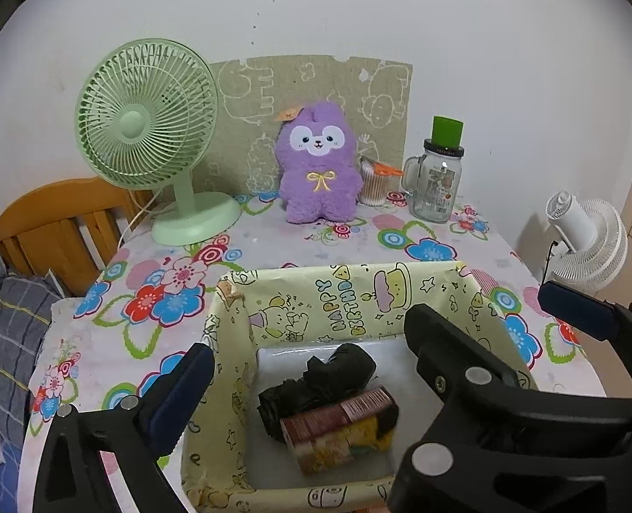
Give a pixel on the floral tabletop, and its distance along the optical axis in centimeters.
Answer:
[435, 243], 39.4 centimeters

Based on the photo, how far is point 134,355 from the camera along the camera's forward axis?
230mm

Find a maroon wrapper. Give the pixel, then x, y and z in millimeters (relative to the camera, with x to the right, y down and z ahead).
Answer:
(344,432), at (17, 108, 141)

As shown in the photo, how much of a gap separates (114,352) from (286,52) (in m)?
0.53

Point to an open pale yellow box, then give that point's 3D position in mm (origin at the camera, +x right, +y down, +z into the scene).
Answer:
(322, 295), at (5, 29, 202)

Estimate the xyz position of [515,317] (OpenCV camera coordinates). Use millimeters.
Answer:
(251, 74, 265)

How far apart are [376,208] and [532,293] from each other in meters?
0.31

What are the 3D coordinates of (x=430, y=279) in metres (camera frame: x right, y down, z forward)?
(0.092, 0.018, 0.202)

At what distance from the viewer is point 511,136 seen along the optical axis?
1.548 ft

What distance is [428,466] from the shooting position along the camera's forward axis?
0.101ft

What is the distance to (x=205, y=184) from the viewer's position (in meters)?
0.53

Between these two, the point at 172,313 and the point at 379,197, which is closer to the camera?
the point at 172,313

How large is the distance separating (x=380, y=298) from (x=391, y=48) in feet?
1.54

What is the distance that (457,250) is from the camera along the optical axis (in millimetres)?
379

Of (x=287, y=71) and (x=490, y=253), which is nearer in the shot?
(x=490, y=253)

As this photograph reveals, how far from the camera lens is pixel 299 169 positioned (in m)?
0.41

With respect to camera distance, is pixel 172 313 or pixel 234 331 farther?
pixel 172 313

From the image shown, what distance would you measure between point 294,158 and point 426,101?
29.9cm

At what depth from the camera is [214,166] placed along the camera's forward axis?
1.667 feet

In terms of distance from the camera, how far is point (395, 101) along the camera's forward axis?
17.57 inches

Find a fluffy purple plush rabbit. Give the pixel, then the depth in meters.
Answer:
(319, 168), 0.404 meters
